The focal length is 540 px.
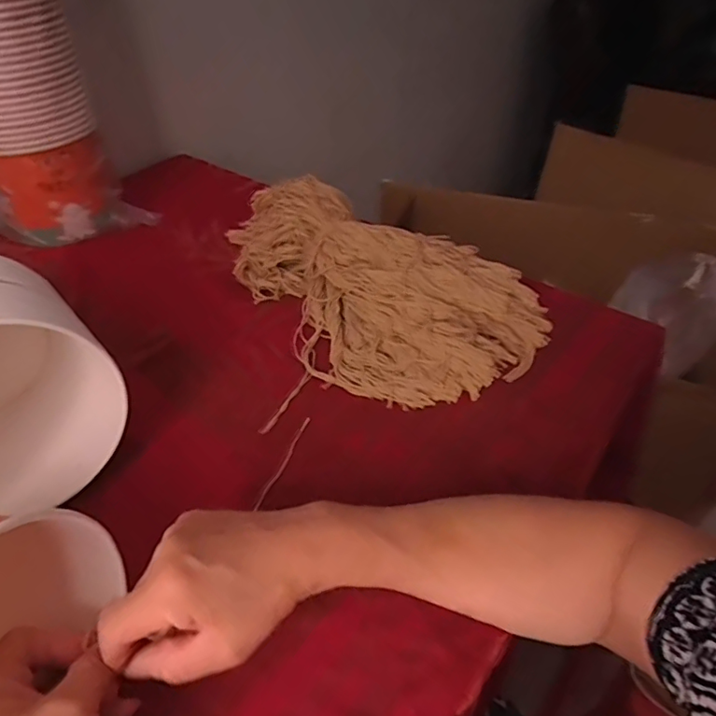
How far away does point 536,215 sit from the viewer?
3.662 feet

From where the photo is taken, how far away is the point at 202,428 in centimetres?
47.5

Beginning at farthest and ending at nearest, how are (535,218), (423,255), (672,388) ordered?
(535,218) → (672,388) → (423,255)

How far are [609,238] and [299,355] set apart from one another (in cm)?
87.0

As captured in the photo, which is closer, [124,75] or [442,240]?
[442,240]

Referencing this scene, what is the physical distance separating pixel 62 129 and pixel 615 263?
3.716 ft

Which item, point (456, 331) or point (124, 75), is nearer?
point (456, 331)

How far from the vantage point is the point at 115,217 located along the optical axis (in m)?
0.71

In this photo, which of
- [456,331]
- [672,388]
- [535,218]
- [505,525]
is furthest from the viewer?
[535,218]

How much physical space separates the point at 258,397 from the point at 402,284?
0.627ft

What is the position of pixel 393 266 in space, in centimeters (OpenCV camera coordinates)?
(3.9, -10.1, 58.8)

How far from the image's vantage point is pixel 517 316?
0.56m

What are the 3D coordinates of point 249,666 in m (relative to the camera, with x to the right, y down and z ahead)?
(-0.066, 0.189, 0.331)

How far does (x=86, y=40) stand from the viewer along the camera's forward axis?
84.3cm

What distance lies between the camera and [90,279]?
2.116 feet

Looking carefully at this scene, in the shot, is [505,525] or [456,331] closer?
[505,525]

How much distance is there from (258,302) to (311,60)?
1.04 meters

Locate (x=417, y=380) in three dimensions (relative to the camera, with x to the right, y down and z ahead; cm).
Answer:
(5.6, 2.1, 50.4)

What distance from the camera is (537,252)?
1242 millimetres

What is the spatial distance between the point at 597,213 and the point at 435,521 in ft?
2.98

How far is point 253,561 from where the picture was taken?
0.964 ft

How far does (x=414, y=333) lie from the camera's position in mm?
534
